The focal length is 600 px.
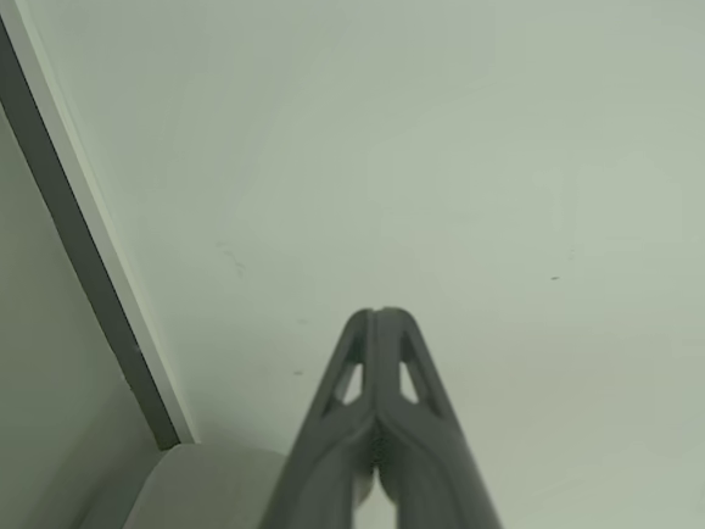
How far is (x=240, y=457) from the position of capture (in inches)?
34.05

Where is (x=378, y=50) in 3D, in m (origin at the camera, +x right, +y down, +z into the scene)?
(0.026, -0.206, 0.579)

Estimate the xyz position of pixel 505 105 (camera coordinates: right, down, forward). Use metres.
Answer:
(0.155, -0.159, 0.592)

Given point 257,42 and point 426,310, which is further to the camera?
point 426,310

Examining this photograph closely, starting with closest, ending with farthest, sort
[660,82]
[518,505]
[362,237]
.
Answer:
[660,82], [362,237], [518,505]

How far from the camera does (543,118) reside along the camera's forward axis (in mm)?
594

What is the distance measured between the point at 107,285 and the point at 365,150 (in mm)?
362

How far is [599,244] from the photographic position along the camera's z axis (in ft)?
2.142

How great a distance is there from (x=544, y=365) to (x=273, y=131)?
438mm

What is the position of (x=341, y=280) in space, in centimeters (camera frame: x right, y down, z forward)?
(-1.1, 2.0, 70.6)

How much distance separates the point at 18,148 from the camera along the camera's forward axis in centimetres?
69.1

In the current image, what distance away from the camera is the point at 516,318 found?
0.710m

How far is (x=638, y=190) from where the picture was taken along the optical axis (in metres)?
0.619

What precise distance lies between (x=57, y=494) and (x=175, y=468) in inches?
7.88

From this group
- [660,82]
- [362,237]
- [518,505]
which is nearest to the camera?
[660,82]

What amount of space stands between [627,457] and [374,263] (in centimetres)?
46.0

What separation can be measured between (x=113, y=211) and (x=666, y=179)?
0.609 m

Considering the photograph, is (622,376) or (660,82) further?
(622,376)

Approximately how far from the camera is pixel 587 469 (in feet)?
2.667

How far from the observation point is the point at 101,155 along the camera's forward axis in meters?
0.653

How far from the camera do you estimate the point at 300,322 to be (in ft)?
2.426

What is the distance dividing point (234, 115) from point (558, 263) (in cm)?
39.3

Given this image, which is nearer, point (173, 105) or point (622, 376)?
point (173, 105)
